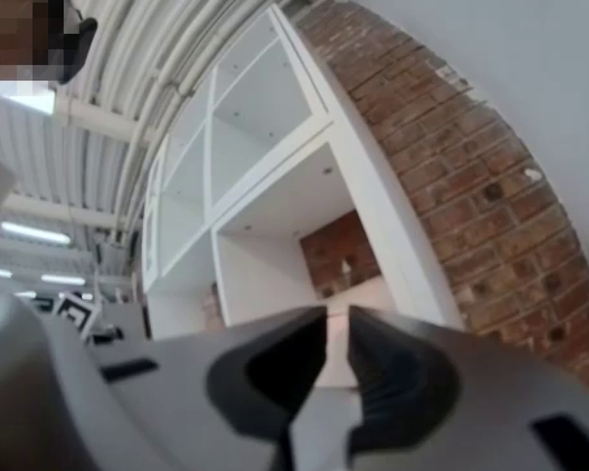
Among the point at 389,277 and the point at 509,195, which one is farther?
the point at 509,195

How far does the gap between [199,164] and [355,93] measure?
0.56 meters

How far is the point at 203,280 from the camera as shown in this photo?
772mm

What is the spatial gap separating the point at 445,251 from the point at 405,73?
526 millimetres

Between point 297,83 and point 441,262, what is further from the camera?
point 297,83

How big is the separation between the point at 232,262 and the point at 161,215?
0.52 metres

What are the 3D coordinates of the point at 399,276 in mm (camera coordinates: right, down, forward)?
(80, 34, 137)

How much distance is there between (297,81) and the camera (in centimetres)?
40.6

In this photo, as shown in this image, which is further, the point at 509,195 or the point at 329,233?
the point at 329,233

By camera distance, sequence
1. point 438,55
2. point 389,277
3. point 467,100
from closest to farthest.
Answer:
1. point 389,277
2. point 467,100
3. point 438,55

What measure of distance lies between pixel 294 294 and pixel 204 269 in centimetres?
35.5

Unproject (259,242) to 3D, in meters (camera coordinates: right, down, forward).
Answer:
(-0.071, 0.015, 0.404)

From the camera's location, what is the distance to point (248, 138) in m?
0.53

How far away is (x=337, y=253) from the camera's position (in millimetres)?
525

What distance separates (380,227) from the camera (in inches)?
5.91

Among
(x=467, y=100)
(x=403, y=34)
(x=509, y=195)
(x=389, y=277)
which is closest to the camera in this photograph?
(x=389, y=277)

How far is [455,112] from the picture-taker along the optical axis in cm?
31.8

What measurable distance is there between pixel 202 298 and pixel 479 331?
1.06m

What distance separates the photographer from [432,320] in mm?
121

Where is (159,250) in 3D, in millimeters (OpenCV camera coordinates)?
(-460, 58, 630)

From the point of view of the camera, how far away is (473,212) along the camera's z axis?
304 mm

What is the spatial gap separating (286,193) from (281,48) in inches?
13.42

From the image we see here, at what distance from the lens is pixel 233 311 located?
0.31 metres
